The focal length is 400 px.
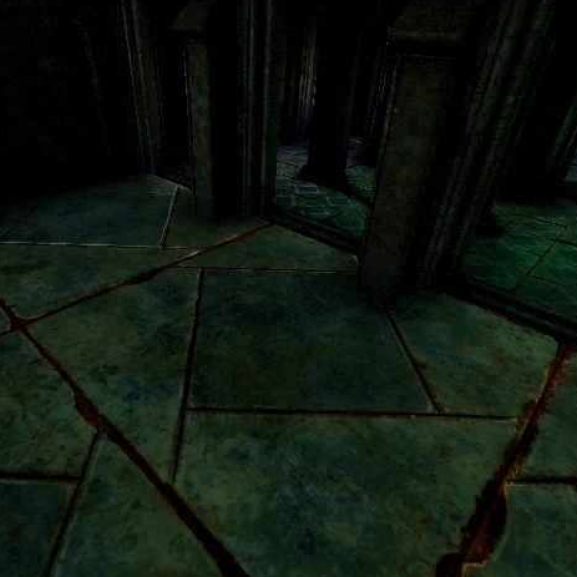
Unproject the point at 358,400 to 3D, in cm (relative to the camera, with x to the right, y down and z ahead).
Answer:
(60, 100, 353)

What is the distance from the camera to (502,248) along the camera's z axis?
6860 millimetres

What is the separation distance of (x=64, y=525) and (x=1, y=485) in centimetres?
60

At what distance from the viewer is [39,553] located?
2240mm

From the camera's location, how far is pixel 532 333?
4.61 metres

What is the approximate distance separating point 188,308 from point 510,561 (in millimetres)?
3518

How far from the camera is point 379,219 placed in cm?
460

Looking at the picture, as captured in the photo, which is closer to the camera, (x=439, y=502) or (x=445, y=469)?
(x=439, y=502)

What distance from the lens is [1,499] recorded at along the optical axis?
249cm

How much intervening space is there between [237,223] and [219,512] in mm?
4782

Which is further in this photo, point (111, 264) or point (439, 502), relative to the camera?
point (111, 264)

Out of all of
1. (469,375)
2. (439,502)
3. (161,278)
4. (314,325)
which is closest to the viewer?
(439,502)

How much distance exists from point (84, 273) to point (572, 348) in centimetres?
570

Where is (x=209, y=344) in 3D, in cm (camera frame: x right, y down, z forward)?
(-82, 58, 399)

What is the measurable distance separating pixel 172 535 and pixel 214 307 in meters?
2.53

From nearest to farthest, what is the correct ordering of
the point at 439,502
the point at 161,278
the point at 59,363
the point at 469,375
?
the point at 439,502 → the point at 59,363 → the point at 469,375 → the point at 161,278

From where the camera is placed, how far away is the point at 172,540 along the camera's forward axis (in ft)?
7.85

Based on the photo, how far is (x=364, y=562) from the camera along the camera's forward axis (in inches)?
95.2

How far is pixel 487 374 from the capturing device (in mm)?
3965

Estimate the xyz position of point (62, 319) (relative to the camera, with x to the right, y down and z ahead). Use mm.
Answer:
(-2465, 346, 4137)

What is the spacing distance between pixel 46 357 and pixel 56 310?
2.57 feet

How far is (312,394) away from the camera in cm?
354

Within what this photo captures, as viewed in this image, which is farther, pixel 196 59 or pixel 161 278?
pixel 196 59
